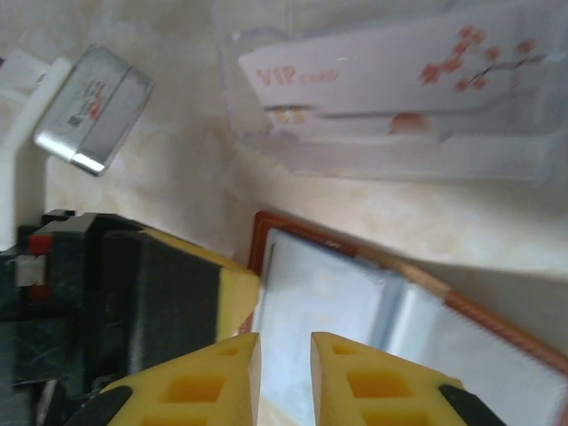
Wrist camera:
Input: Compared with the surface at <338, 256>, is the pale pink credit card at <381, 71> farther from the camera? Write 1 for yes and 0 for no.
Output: 0
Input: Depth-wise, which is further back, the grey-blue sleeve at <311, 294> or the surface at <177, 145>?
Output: the surface at <177, 145>
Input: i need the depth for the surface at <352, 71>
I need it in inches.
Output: 4.4 inches
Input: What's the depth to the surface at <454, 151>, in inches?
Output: 5.2 inches
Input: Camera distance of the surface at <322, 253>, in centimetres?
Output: 16.1 centimetres
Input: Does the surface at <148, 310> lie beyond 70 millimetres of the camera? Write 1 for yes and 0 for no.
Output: 1
